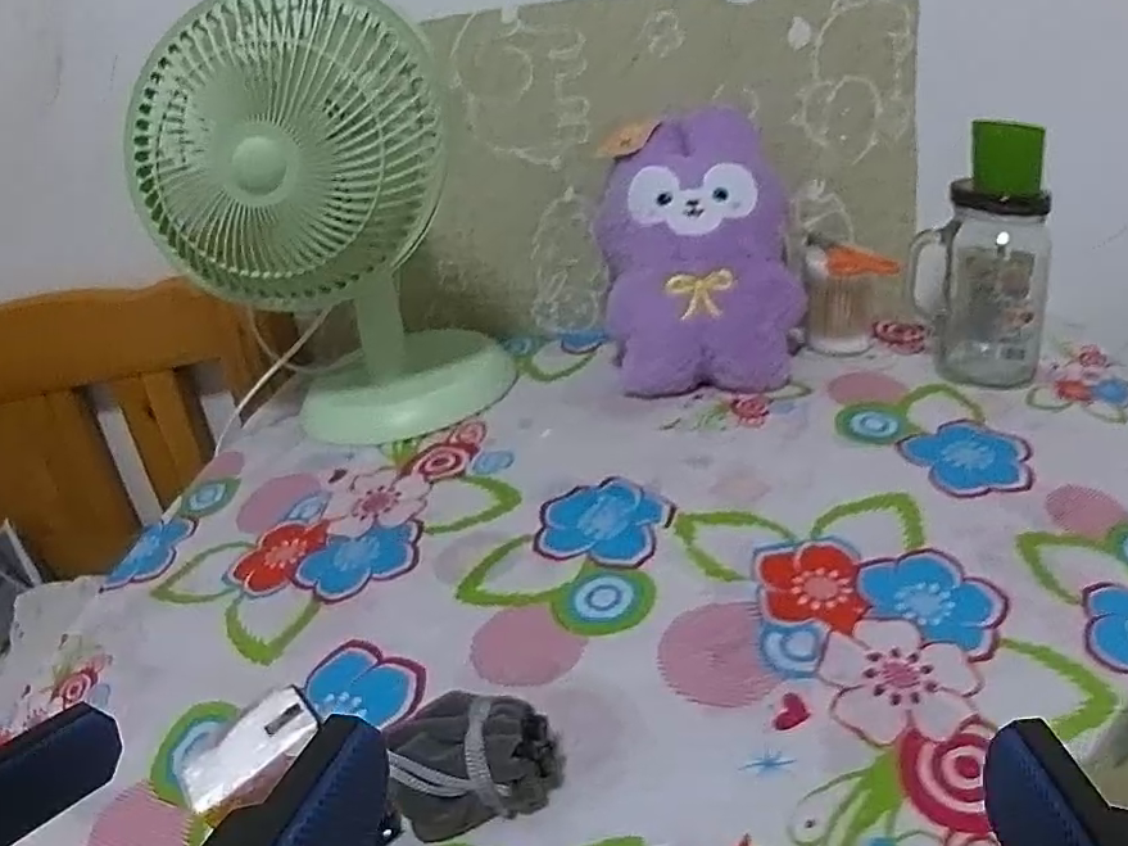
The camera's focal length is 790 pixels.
Suppose the purple plush toy @ 703,259 is centered in the frame; which way should the camera turn to center the crumpled grey sock @ 471,760 instead, right or left?
Answer:
left
Which statement about distance from the camera is true: the purple plush toy @ 703,259 is nearer or the small printed packet @ 249,760 is nearer?
Answer:
the small printed packet is nearer
With x counting up from the image's left edge, would assigning the small printed packet @ 249,760's x to the crumpled grey sock @ 471,760 by mistake give an x that is too small or too large?
Answer:
too small
Sweeping your eyes across this photo in one direction, from which side, left or right, should you start so that the purple plush toy @ 703,259 is seen before the small printed packet @ 249,760?
Answer:
right
With y measured downward from the top of the image, whose center has the higher y number, the small printed packet @ 249,760 or the purple plush toy @ 703,259?
Answer:
the small printed packet
